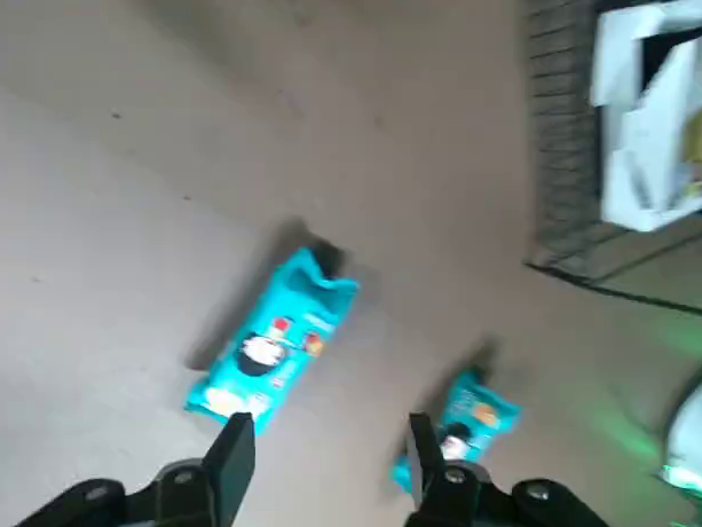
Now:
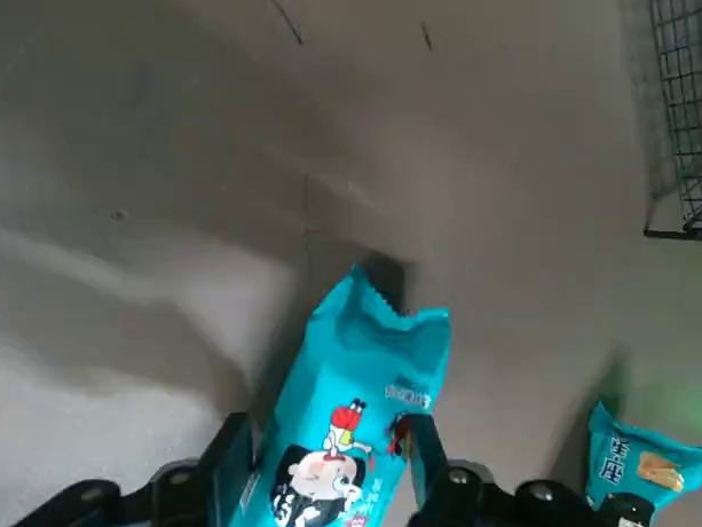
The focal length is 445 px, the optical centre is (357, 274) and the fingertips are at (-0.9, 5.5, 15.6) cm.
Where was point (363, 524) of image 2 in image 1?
[281, 383]
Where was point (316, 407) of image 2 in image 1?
[267, 314]
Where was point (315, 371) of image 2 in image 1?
[270, 297]
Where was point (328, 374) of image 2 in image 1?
[277, 299]
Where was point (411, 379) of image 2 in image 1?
[321, 314]
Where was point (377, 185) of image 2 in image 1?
[330, 201]
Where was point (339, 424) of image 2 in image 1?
[277, 326]
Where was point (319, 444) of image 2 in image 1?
[264, 333]
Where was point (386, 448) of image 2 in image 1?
[300, 346]
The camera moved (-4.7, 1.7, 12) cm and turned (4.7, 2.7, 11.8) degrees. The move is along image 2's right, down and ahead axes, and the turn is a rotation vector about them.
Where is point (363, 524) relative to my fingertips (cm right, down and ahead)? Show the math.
In image 1: (281, 383)
Lens distortion: small
Corrected for the turn = (281, 383) rotated by (-4.7, -2.7, -11.8) degrees = (286, 439)
Shift in y = 439 - 524 = -85 px
Pixels from centre = 439 - 274 = 165 px
Depth = (focal length × move down - pixels from centre × move ahead) / shift = (445 × 1.7 - 165 × 12) / (-85) = (756.5 - 1980) / (-85) = -1223.5 / (-85) = 14.4 cm
Right of the camera = (x - centre x) × depth / focal length = (363 - 357) × 14.4 / 445 = 0.2 cm
Down from the camera = (y - centre y) × depth / focal length = (524 - 274) × 14.4 / 445 = 8.1 cm
From the fingertips = (right, down, depth) - fingertips = (0.2, 8.1, 14.4) - (-0.9, 5.5, 15.6) = (1.1, 2.6, -1.2) cm
Would closing now pinch that exact spot? no
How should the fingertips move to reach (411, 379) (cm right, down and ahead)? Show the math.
In image 1: (321, 314)
Lens distortion: small
Corrected for the turn = (321, 314) rotated by (-4.7, -2.7, -11.8) degrees = (312, 360)
Shift in x = 312 - 411 = -99 px
Pixels from centre = 312 - 357 = -45 px
Depth = (focal length × move right - pixels from centre × move ahead) / shift = (445 × (-4.7) - (-45) × 12) / (-99) = (-2091.5 - (-540)) / (-99) = -1551.5 / (-99) = 15.7 cm
Right of the camera = (x - centre x) × depth / focal length = (411 - 357) × 15.7 / 445 = 1.9 cm
Down from the camera = (y - centre y) × depth / focal length = (379 - 274) × 15.7 / 445 = 3.7 cm
From the fingertips = (right, down, depth) - fingertips = (1.9, 3.7, 15.7) - (-0.9, 5.5, 15.6) = (2.8, -1.8, 0.1) cm
Would closing now pinch that exact spot? maybe
